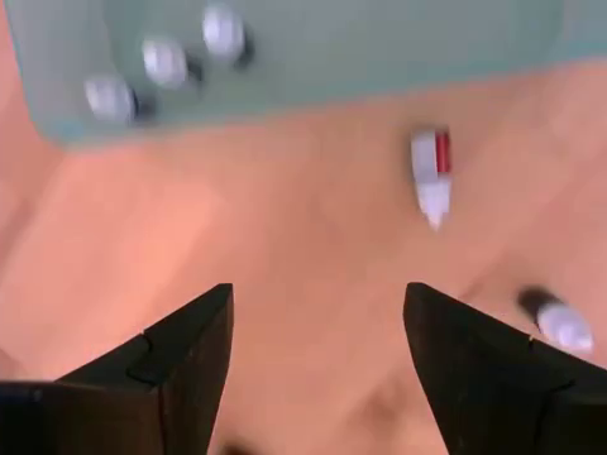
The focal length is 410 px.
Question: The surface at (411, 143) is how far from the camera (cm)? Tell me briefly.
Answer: In this image, the depth of the surface at (411, 143) is roughly 21.1 centimetres.

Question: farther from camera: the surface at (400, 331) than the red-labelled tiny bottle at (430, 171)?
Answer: no

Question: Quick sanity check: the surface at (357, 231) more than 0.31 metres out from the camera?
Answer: no

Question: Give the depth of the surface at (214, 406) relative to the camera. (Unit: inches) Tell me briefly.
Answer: The camera sees the surface at (214, 406) at a depth of 3.3 inches.

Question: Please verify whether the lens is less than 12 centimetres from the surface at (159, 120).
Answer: no

